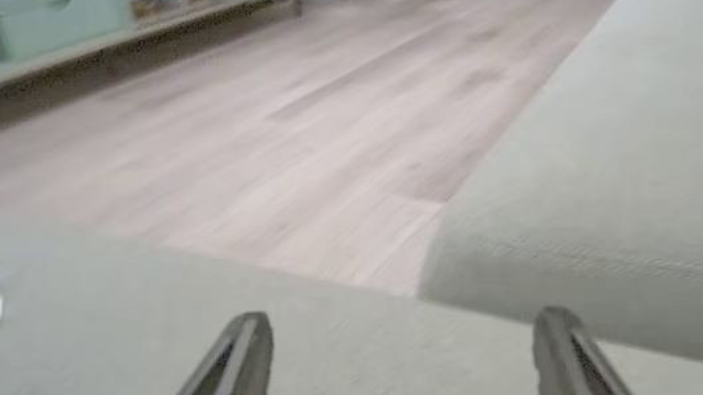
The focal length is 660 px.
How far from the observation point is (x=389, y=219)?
128.5cm

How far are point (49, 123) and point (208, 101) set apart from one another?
1.619 ft

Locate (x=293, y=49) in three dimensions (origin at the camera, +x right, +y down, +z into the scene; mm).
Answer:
(-214, -552, 2586)

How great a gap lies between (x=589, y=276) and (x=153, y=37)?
9.557ft

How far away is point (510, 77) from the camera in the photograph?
1982 millimetres

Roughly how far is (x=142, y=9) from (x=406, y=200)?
1.700m

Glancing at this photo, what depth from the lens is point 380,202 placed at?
4.427 feet

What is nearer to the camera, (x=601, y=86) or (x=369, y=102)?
(x=601, y=86)

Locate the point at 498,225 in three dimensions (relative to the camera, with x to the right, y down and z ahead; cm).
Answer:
(11.7, 2.3, 51.8)

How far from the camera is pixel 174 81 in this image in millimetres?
2382

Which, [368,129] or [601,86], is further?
[368,129]

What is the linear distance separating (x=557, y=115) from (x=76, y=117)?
5.955 feet

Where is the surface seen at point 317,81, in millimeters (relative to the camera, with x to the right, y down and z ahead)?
(-105, -364, 2159)

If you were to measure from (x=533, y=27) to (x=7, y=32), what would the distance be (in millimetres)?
1748

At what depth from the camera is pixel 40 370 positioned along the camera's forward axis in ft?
1.137

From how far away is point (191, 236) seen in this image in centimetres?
131.0

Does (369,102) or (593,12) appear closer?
(369,102)

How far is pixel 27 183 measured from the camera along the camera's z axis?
1.678 meters

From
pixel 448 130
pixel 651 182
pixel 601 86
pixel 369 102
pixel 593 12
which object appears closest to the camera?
pixel 651 182

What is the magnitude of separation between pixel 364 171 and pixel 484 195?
0.941 metres

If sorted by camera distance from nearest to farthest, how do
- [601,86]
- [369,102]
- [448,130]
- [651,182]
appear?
[651,182], [601,86], [448,130], [369,102]

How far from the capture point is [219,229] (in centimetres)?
132.2

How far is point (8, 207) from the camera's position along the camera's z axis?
1.551 meters
